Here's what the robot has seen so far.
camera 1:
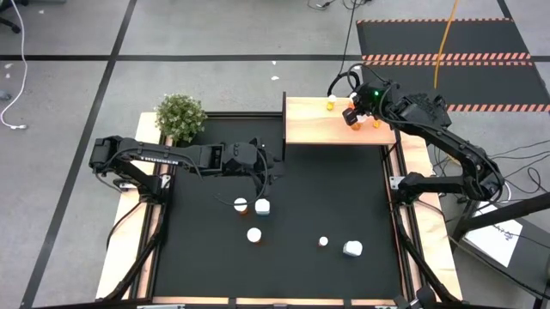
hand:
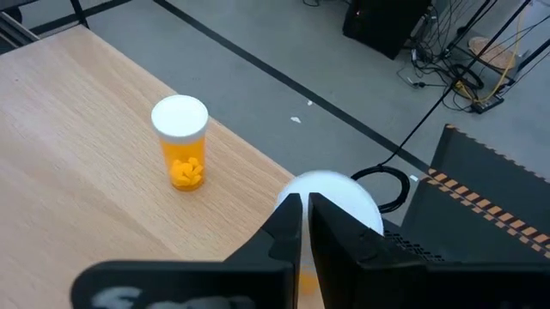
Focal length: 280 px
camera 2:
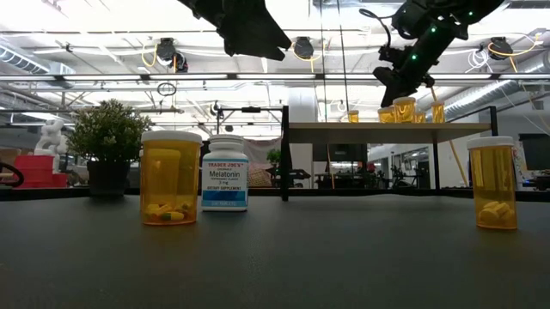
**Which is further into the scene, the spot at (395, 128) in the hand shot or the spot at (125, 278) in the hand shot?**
spot at (395, 128) in the hand shot

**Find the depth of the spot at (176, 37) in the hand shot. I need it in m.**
1.76

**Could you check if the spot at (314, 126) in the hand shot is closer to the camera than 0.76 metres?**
No.

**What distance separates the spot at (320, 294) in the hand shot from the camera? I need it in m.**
0.16

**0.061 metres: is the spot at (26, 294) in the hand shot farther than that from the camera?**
Yes.

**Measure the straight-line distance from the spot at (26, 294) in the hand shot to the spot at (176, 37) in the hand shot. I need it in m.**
1.89

